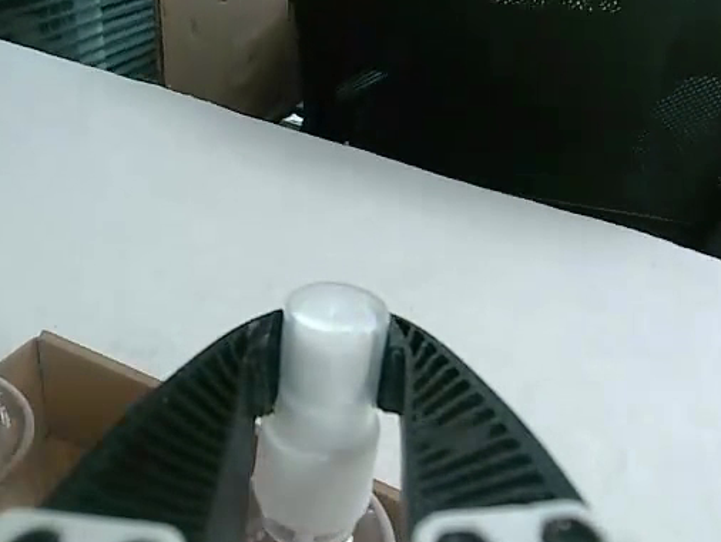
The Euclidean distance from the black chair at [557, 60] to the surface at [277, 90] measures 1.084 m.
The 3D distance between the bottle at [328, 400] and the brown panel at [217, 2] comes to 1.165 m.
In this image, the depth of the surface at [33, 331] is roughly 0.288 m.
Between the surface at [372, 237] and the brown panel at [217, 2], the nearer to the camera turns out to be the surface at [372, 237].
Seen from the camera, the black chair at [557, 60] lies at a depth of 0.470 m.
